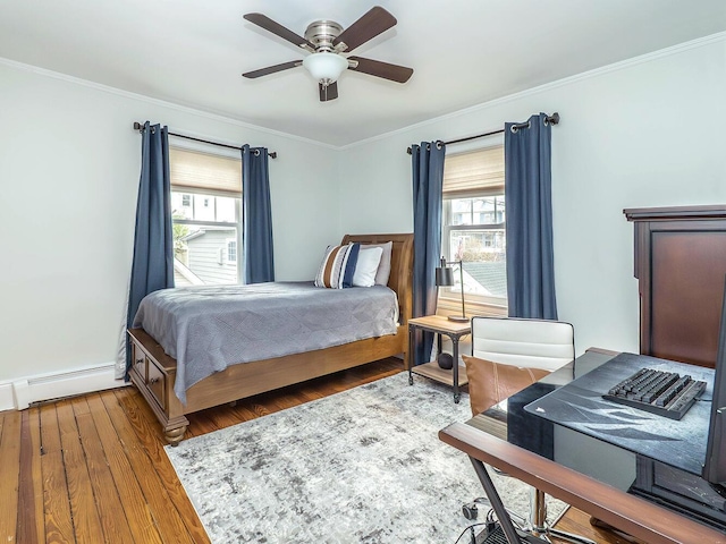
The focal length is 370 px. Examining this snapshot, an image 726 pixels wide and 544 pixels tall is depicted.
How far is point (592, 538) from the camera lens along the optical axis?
4.86ft

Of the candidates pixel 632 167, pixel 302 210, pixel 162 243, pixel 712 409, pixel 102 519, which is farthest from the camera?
pixel 302 210

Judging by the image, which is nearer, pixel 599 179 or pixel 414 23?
pixel 414 23

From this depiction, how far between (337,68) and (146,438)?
2.49m

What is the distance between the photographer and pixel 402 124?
12.8ft

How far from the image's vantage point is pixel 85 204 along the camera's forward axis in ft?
9.88

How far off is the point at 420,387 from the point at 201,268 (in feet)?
7.98

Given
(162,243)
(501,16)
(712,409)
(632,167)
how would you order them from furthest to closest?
(162,243) → (632,167) → (501,16) → (712,409)

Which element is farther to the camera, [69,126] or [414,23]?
[69,126]

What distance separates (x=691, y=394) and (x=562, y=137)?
2279 millimetres

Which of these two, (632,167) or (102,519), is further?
(632,167)

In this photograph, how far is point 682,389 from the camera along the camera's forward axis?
1.15 metres

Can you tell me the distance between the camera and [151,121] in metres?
3.31

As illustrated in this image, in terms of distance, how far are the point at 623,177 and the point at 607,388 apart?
1.96 m

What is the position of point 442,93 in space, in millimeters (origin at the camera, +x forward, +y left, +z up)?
(3115, -666, 1488)

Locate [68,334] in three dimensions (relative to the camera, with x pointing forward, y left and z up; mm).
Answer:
(2977, 2342, -501)

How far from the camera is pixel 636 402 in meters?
1.07

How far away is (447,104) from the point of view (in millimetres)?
3361

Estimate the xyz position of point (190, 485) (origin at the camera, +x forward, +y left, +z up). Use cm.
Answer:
(186, 86, -107)

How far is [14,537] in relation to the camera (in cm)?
153

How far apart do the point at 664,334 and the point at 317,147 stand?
13.0ft

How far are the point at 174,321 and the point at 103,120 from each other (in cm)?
197

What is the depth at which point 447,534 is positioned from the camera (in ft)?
5.02
